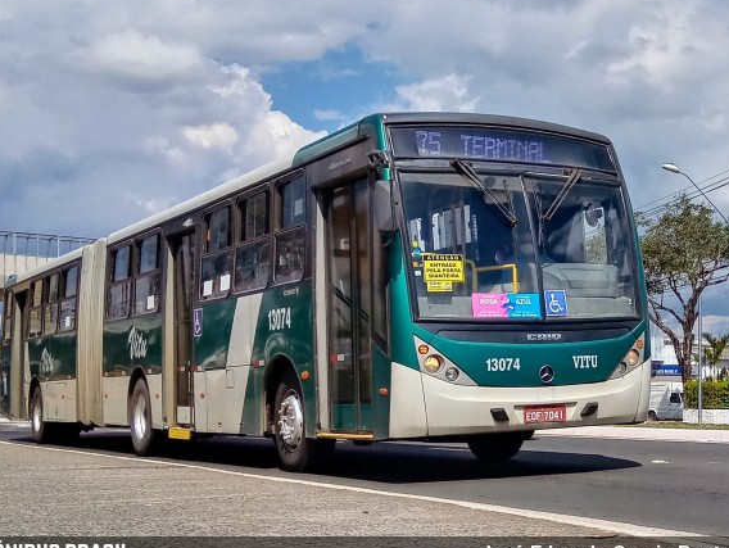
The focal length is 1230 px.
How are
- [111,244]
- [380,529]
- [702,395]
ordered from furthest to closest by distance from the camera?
[702,395] → [111,244] → [380,529]

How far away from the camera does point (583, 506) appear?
9.68 meters

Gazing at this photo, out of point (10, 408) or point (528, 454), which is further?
point (10, 408)

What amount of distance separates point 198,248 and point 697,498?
26.8ft

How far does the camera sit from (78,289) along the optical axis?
73.2 feet

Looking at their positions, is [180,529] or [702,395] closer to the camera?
[180,529]

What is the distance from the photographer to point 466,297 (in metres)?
11.6

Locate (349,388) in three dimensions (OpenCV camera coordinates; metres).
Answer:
(-0.15, 1.14, 12.34)

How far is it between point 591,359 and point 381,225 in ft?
8.07

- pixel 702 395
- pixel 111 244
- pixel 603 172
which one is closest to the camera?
pixel 603 172

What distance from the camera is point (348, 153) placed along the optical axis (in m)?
12.5

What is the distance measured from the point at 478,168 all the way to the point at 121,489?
179 inches

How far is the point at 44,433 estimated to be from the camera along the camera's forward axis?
24.3 metres

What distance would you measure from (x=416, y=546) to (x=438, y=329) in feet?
15.4

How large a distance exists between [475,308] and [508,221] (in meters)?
0.93

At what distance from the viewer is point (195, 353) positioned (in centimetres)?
1647

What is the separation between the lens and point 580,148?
12.8 metres

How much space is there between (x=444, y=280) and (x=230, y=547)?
16.9 feet

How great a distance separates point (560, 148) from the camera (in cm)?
1264

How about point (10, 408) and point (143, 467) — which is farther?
point (10, 408)

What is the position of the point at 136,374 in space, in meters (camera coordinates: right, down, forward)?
(-3.50, 1.54, 18.93)

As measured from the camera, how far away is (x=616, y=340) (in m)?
12.2

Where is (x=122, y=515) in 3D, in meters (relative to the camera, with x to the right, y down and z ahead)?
(-1.65, 1.65, 8.40)
